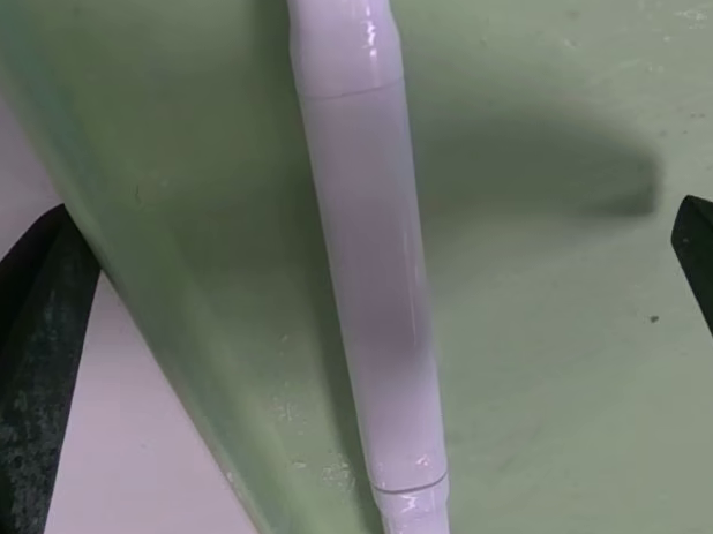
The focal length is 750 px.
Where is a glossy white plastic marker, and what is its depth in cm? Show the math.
Location: (365, 207)
Edges: (320, 212), (416, 199)
Span in the image = sqrt((416 - 320)**2 + (212 - 199)**2) = 97 px
Actual span ~ 1.5 cm
Distance from the camera = focal length * actual span / span in the image = 750 * 1.5 / 97 = 11.6 cm
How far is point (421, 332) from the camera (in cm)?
12.3
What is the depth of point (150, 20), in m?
0.109
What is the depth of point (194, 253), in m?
0.131
